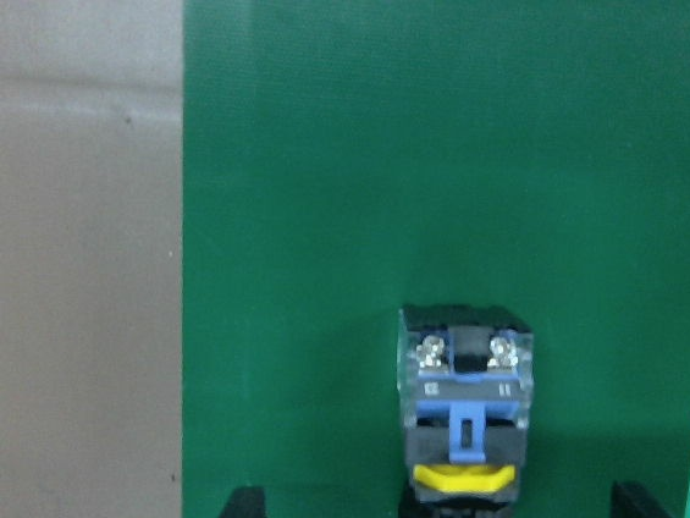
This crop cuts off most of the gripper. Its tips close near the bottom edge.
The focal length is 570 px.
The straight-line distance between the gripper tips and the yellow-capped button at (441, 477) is 19 mm.
